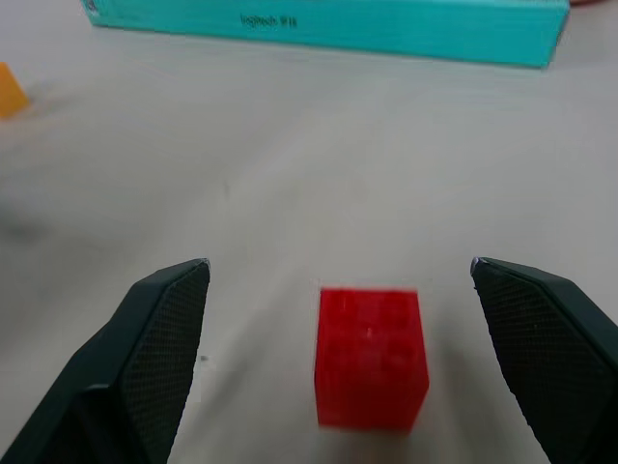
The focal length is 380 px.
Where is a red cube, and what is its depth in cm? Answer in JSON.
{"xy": [372, 377], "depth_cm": 9.9}
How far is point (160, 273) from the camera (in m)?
0.085
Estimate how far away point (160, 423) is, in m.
0.067
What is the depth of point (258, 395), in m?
0.126
